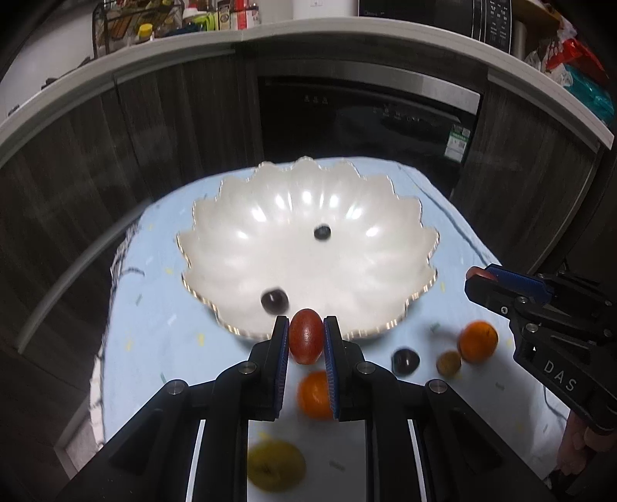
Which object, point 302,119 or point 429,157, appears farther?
point 302,119

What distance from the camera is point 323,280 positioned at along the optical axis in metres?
0.267

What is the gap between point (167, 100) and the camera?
38.6 centimetres

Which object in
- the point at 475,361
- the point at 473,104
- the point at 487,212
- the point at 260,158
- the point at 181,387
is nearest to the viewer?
the point at 181,387

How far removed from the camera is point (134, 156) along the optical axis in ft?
1.304

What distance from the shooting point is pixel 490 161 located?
1.166 feet

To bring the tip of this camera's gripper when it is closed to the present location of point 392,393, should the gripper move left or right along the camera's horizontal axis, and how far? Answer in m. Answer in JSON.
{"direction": "right", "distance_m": 0.026}

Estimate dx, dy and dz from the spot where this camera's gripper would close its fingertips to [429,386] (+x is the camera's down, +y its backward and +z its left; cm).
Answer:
(0.4, 7.0, -4.0)

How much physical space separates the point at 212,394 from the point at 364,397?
49 mm

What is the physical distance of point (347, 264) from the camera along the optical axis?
0.924ft

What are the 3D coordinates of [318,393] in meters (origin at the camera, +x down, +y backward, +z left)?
(0.099, -0.163, -0.011)

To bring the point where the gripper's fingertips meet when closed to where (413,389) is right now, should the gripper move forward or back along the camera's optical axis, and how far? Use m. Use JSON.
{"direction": "back", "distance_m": 0.067}

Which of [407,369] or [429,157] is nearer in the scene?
[407,369]

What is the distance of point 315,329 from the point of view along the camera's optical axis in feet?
0.366

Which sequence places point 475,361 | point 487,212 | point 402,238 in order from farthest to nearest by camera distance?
1. point 487,212
2. point 402,238
3. point 475,361

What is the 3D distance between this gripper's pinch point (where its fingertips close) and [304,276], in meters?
0.142

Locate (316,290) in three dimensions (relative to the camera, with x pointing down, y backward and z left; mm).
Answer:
(29, -258, -13)

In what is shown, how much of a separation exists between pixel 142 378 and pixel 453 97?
26.38 inches

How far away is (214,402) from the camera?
0.055 metres

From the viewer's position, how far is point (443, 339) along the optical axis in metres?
0.217

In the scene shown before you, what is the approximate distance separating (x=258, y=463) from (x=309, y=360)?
0.097 metres

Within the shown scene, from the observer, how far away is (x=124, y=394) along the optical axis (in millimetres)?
168

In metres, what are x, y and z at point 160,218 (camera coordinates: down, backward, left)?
(-0.078, -0.349, 0.247)

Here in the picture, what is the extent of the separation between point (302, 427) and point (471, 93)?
23.34 inches

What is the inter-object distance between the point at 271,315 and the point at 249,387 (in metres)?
0.164

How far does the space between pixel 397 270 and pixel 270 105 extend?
1.987ft
